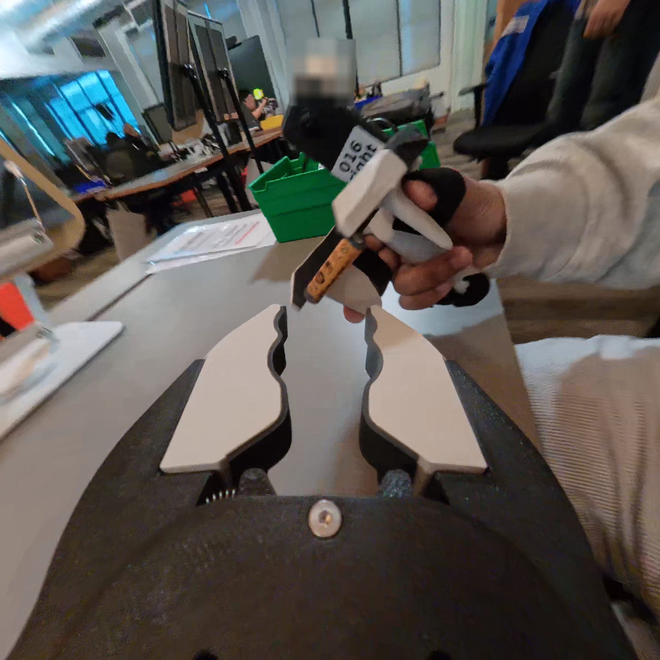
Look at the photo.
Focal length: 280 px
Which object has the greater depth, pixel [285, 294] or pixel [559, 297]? pixel [559, 297]
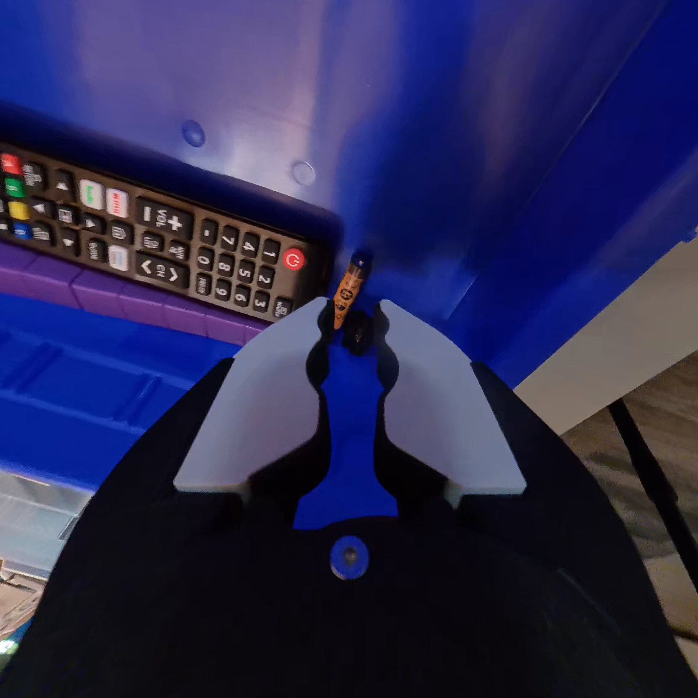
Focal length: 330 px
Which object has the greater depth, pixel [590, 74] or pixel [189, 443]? pixel [590, 74]
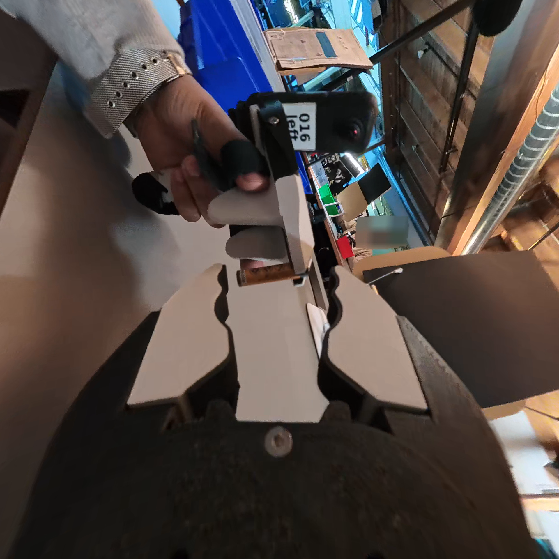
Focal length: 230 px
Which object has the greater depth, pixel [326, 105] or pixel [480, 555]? pixel [326, 105]
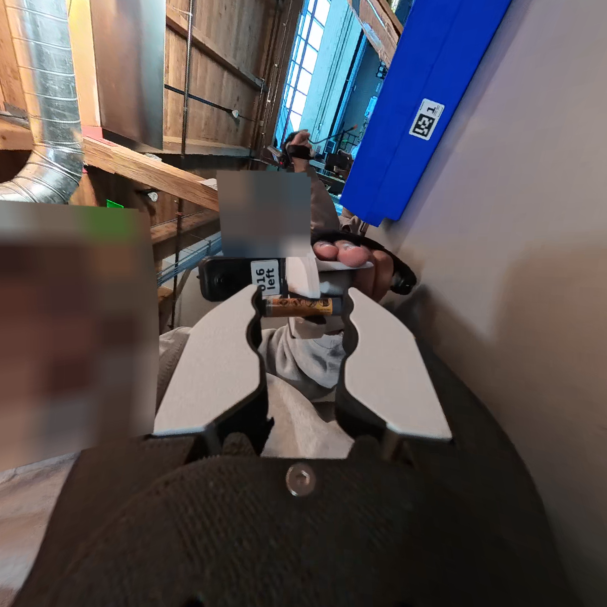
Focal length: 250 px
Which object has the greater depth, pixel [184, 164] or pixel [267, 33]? pixel [267, 33]
